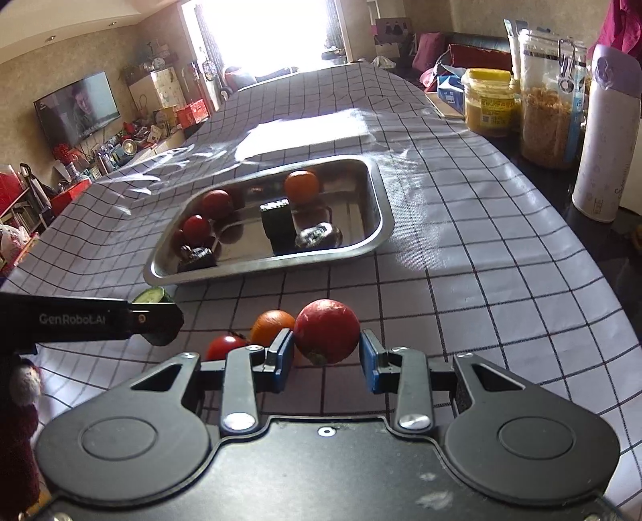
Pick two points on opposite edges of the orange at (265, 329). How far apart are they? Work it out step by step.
Physical size ~ 3.0 cm
Opposite edges: (250, 341), (288, 313)
Size in pixels = sqrt((288 - 250)**2 + (341 - 313)**2) = 47 px
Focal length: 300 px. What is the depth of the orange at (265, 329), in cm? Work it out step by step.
Distance = focal length * physical size / size in pixels = 300 * 3.0 / 47 = 19.1 cm
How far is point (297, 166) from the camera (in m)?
0.360
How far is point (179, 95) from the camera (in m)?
3.494
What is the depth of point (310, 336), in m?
0.126
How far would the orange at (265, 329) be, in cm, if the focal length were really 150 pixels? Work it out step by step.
Distance = focal length * physical size / size in pixels = 150 * 3.0 / 47 = 9.6 cm
